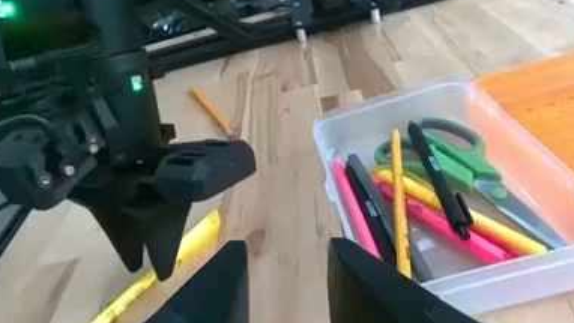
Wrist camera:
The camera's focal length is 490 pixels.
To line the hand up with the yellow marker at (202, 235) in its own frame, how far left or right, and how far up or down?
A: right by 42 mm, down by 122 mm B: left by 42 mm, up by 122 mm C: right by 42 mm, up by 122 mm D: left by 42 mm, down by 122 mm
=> D
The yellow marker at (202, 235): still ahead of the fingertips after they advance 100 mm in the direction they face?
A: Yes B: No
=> A
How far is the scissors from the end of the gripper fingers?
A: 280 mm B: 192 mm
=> A
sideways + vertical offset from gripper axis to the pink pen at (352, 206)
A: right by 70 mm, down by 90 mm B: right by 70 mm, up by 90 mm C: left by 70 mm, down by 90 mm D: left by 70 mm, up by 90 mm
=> A
